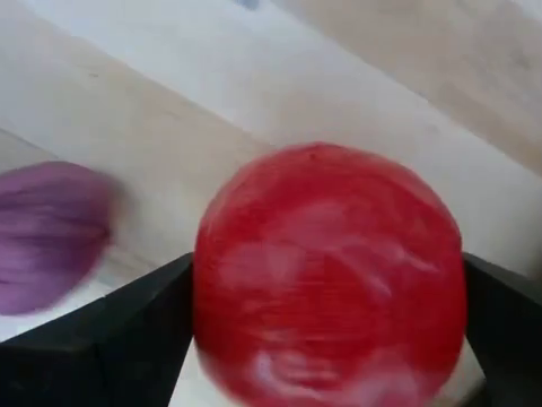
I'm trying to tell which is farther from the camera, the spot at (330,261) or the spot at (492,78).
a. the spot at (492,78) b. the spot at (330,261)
a
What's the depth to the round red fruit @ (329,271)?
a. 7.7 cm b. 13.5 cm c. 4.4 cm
a
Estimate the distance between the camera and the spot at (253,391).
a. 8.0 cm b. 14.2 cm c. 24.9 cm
a
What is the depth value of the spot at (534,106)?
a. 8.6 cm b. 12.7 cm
b
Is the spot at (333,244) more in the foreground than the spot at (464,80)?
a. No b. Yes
b
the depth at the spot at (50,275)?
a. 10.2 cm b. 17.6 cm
a
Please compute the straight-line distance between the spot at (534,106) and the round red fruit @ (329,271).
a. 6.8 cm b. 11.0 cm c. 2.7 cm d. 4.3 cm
b
